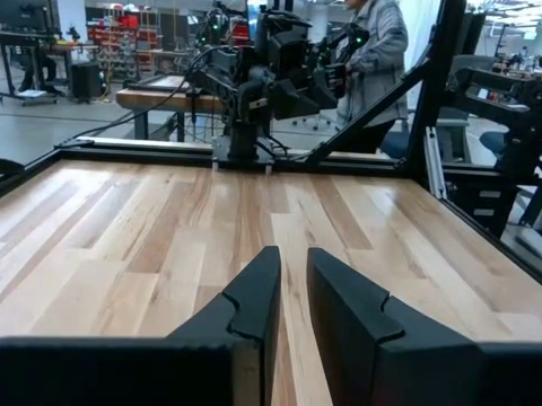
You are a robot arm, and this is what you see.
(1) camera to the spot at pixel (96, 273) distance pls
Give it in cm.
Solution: The distance between the lens and the spot at pixel (96, 273) is 38.8 cm.
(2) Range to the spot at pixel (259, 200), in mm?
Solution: The spot at pixel (259, 200) has a depth from the camera of 613 mm.
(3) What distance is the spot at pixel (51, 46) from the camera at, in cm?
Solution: Relative to the camera, the spot at pixel (51, 46) sits at a depth of 434.3 cm.
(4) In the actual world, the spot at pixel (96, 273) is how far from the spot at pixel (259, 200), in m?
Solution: Between the spot at pixel (96, 273) and the spot at pixel (259, 200), the distance is 0.292 m.
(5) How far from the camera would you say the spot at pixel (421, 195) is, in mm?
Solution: Seen from the camera, the spot at pixel (421, 195) lies at a depth of 704 mm.
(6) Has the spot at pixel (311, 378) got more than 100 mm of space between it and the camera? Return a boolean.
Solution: true
